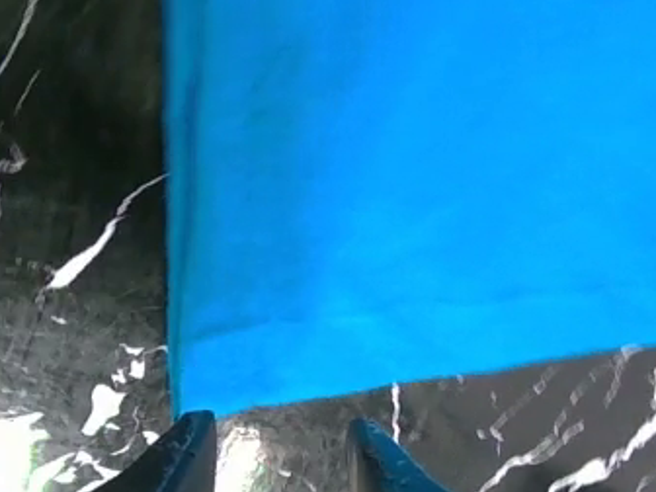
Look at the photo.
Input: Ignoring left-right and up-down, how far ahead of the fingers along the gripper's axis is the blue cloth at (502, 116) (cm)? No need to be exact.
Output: 6 centimetres
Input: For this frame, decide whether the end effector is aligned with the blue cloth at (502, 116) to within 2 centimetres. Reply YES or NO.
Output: NO
